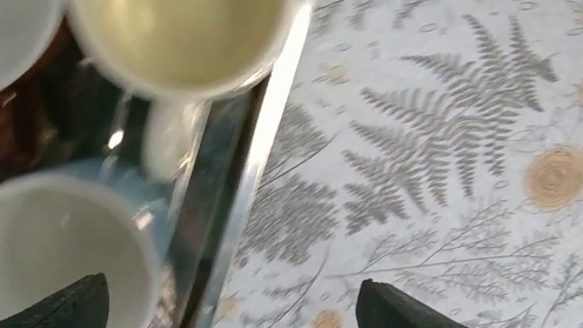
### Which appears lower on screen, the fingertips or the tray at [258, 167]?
The fingertips.

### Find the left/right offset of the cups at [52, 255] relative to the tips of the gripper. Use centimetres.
7.6cm left.

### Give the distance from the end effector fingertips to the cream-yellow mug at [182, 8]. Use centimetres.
18.7cm.

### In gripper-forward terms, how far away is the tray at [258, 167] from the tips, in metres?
0.144m.

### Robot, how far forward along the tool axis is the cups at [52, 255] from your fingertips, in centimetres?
4.4cm.

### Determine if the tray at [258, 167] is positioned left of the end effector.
No.

